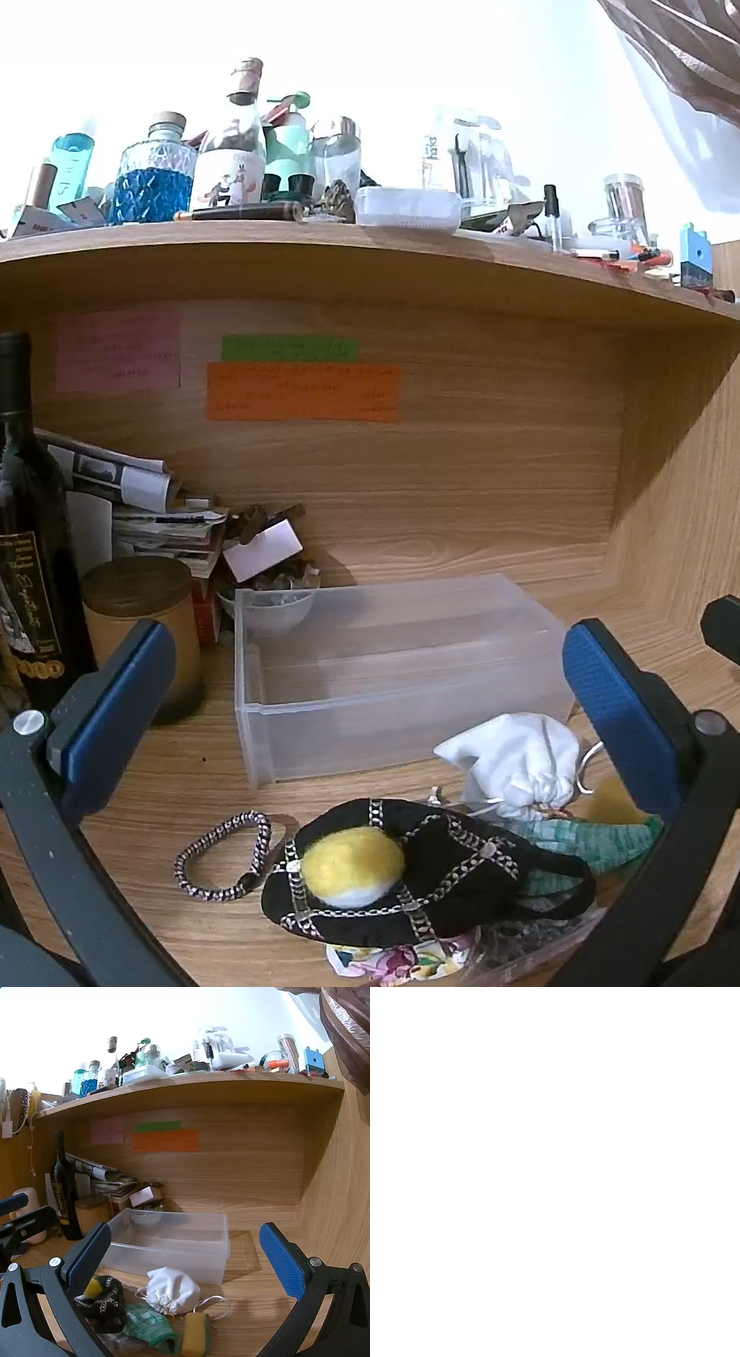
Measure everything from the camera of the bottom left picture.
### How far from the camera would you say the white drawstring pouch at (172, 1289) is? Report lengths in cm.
21.0 cm

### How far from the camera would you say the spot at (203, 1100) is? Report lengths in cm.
39.7 cm

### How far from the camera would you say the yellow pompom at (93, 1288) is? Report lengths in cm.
18.6 cm

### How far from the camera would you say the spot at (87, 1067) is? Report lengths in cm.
34.7 cm

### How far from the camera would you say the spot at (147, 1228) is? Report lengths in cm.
43.5 cm

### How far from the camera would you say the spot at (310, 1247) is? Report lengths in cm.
31.6 cm

